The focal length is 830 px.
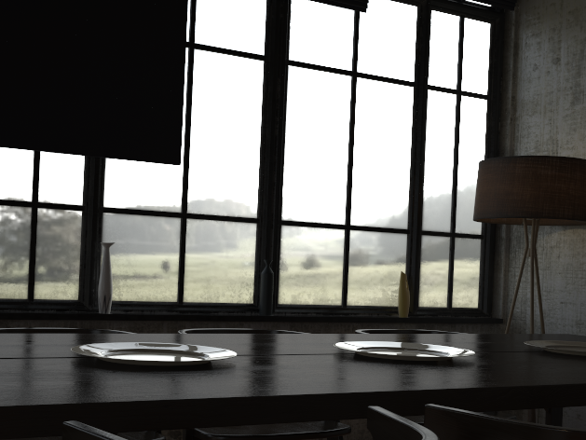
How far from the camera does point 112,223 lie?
15.7 feet

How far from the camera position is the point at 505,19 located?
6341 millimetres

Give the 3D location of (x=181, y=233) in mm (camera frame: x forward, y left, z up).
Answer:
(4996, 680, -83)

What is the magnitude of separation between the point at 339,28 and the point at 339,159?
2.87 feet

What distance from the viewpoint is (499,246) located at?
6204 mm

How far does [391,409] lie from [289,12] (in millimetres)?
3742

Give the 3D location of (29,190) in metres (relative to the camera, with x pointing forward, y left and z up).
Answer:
(4.56, 1.47, 0.16)

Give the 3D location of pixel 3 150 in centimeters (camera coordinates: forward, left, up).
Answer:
(450, 159, 38)

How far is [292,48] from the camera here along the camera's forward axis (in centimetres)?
542

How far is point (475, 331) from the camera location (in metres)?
6.00

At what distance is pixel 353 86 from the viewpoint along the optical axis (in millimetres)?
5644

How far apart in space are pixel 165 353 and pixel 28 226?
212 cm

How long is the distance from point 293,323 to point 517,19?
289 centimetres

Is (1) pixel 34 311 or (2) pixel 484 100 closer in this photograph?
(1) pixel 34 311

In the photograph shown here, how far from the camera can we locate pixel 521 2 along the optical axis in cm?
627

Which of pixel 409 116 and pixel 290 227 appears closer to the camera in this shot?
pixel 290 227

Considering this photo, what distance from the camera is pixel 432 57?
600 centimetres

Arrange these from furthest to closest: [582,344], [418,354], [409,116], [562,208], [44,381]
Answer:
[409,116] > [562,208] > [582,344] > [418,354] > [44,381]

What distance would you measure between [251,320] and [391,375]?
8.62 ft

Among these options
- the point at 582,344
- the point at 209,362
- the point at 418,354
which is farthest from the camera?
the point at 582,344

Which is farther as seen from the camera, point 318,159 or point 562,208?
point 318,159

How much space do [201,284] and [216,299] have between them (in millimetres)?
139

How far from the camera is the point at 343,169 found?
18.4ft
